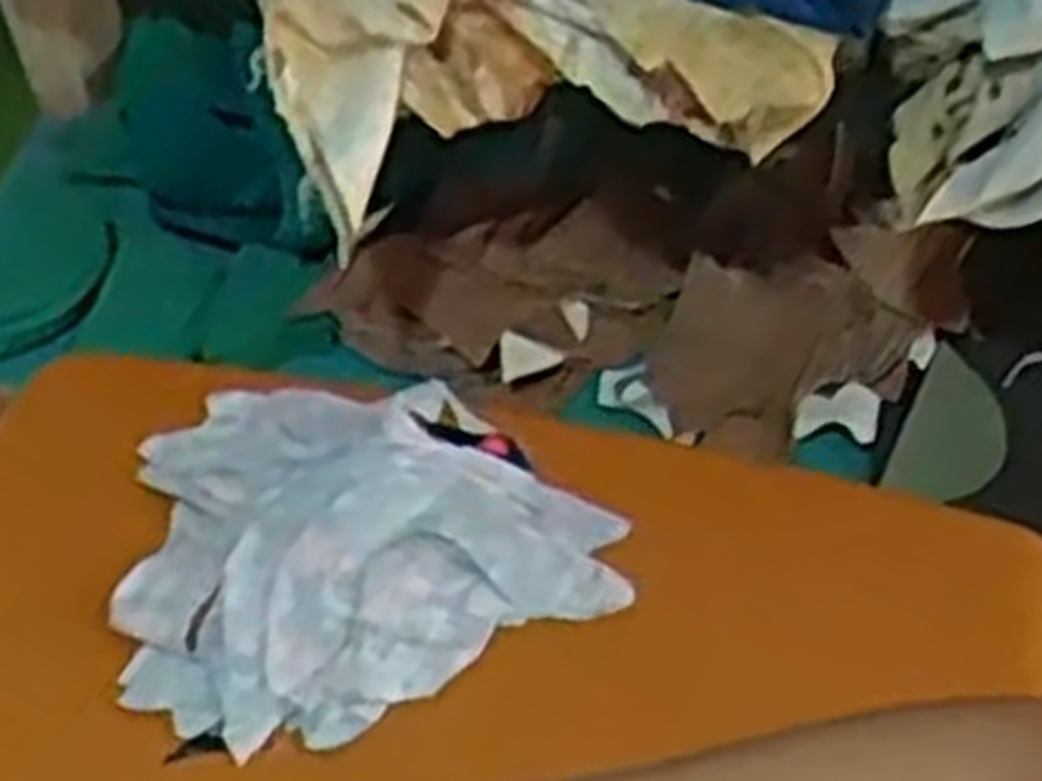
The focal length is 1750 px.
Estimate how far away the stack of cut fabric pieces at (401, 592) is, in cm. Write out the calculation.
Opposite edges: (111, 592), (633, 592)
Actual size ≈ 21.7 cm
Size in the image = 633 − 111 = 522 px
Depth = focal length × actual size / size in the image = 1750 × 21.7 / 522 = 72.7 cm
